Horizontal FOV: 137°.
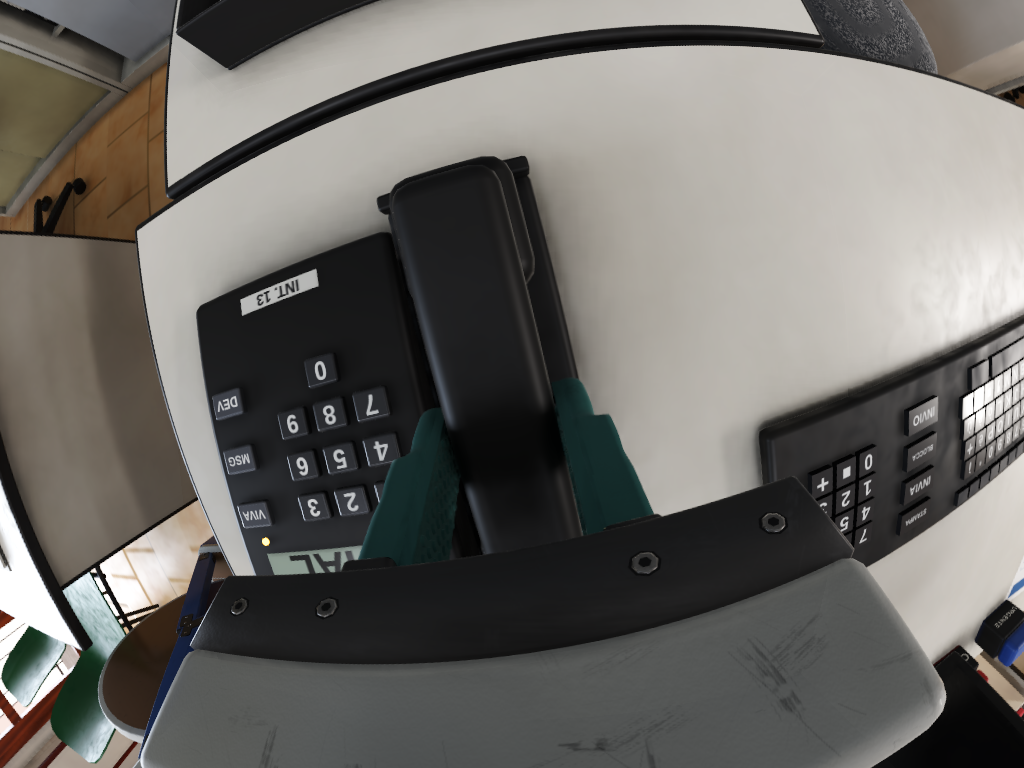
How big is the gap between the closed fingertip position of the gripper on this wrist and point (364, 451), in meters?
0.08

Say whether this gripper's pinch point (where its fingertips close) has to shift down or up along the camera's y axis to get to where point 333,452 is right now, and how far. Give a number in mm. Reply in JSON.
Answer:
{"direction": "down", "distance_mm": 20}

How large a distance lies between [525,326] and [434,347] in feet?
0.09

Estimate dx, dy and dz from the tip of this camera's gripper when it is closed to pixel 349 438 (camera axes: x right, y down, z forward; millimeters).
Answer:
(-73, 13, 36)

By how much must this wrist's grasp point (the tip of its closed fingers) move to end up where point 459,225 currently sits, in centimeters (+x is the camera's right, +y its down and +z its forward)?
(-1.3, -5.9, -3.2)

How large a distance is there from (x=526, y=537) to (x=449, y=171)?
12.0 cm

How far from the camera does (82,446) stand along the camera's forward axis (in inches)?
18.60

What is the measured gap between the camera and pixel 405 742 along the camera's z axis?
3.6 cm

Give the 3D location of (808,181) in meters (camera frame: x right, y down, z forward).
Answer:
(0.177, -0.121, 0.193)

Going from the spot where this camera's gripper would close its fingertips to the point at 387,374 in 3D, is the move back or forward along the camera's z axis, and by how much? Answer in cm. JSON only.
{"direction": "forward", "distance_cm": 3.4}

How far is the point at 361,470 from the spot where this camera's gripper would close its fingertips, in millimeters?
82

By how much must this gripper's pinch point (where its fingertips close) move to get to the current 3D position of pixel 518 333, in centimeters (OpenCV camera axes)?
(0.4, -2.7, -2.7)

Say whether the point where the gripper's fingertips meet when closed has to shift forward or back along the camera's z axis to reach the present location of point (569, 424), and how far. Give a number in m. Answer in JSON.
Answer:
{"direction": "back", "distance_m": 0.034}

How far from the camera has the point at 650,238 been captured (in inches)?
8.08

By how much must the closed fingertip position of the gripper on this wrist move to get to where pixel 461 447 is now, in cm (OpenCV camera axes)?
(-1.3, 0.8, -2.0)

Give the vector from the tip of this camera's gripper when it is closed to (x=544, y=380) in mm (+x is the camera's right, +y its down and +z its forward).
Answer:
(12, -13, -21)

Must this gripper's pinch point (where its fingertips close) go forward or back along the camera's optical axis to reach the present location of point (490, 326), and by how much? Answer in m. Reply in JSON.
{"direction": "back", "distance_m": 0.027}

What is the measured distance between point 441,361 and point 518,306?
0.093ft

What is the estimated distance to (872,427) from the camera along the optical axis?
0.20m

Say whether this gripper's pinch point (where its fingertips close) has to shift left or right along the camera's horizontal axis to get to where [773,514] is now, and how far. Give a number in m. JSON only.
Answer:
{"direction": "right", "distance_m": 0.042}
